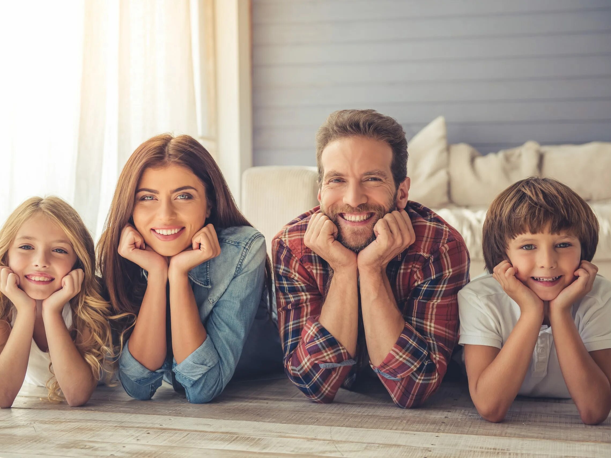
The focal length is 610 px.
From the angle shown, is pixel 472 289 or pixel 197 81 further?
pixel 197 81

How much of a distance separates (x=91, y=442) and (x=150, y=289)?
15.0 inches

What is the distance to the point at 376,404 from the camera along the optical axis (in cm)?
147

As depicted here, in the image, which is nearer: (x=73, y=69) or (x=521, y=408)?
(x=521, y=408)

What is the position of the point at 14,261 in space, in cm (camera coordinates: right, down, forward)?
(-68, 8, 142)

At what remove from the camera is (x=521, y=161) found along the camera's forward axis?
3510 mm

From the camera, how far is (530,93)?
3.95m

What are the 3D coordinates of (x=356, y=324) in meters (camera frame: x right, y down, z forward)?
(0.12, 0.22, 1.42)

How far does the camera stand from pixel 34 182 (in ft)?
7.10

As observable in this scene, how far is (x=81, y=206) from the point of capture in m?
2.41

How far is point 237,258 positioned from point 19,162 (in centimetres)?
105

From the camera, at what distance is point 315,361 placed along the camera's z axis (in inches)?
55.3

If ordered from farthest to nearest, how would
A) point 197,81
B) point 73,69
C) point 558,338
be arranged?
point 197,81, point 73,69, point 558,338

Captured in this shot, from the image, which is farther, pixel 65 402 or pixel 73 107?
pixel 73 107

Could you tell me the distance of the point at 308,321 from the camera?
4.82ft

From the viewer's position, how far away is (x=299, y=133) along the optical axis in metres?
4.28

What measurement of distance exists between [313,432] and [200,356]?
0.34 m

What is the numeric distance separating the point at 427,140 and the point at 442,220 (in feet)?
7.21

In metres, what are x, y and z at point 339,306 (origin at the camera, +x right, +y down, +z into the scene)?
(0.08, 0.18, 1.41)

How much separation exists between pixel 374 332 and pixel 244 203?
1.61m

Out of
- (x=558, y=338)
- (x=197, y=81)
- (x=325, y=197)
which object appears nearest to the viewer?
(x=558, y=338)

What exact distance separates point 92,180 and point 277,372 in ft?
3.89

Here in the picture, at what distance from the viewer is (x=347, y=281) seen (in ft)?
4.67
